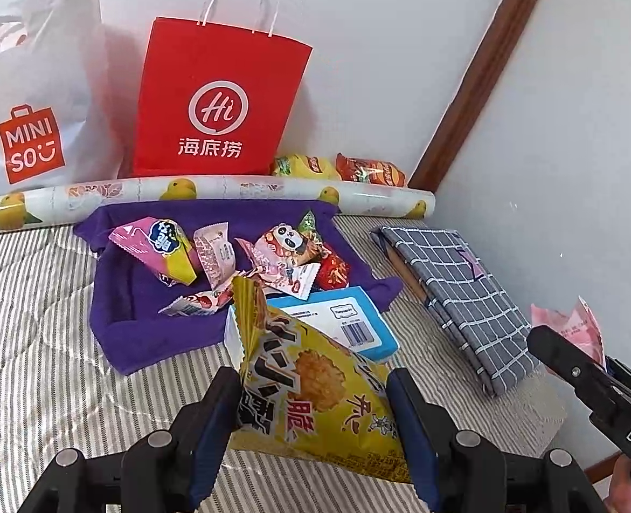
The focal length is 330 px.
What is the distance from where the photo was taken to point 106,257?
0.300m

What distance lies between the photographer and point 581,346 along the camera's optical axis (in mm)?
133

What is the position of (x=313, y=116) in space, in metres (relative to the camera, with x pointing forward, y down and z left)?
(0.628, -0.283, 0.004)

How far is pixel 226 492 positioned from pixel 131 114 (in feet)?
1.775

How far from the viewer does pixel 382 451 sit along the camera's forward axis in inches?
3.50

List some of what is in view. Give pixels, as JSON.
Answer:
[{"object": "white plastic carrier bag", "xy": [33, 94]}]

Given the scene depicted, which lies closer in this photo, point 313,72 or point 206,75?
point 206,75

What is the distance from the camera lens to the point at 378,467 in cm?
9.0

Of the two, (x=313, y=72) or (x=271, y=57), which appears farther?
(x=313, y=72)

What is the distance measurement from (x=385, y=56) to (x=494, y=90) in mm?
308

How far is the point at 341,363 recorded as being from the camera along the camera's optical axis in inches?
4.34

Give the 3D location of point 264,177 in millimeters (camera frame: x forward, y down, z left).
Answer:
(498, -122, 77)

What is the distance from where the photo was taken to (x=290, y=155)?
2.020 feet

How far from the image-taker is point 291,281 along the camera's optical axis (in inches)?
13.32

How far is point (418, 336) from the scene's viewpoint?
1.423ft

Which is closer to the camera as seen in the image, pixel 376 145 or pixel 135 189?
pixel 135 189

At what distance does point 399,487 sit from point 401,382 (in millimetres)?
245

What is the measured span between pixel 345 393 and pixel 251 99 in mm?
441
